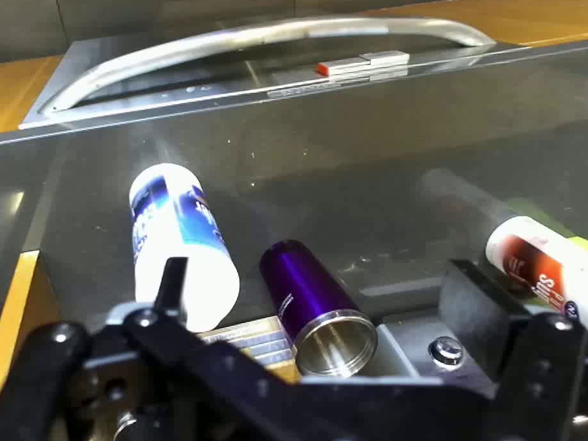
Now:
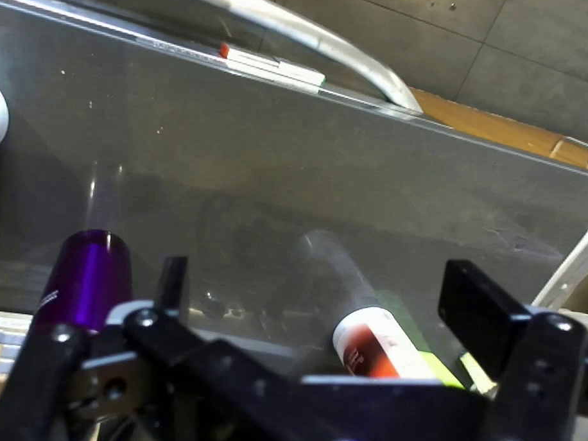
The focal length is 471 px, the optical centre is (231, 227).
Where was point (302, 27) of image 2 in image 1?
[370, 23]
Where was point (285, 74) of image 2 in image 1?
[377, 67]
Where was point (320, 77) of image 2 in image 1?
[404, 57]
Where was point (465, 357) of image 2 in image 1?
out of view
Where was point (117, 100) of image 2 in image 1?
[269, 144]
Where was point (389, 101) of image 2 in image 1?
[464, 46]
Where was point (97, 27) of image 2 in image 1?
[241, 99]
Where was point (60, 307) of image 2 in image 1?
[298, 302]
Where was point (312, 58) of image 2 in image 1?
[388, 42]
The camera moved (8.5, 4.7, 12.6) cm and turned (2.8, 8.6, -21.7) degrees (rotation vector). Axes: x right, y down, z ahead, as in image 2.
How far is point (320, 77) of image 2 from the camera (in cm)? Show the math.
In image 1: (404, 57)
Lens distortion: small
With the camera's turn undone = (404, 57) rotated by (-2.8, -8.6, 21.7) degrees = (370, 148)
Parallax in y = 148 - 77 = 71 px
Pixels from centre = 148 - 227 = -79 px
Depth = (focal length · move down - pixels from centre · move ahead) / parallax = (471 · 4.7 - (-79) · 12.6) / 71 = (2213.7 - (-995.4)) / 71 = 3209.1 / 71 = 45.2 cm
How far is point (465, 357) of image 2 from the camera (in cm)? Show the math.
In image 1: out of view, so can't triangulate
Depth ≈ 60.7 cm
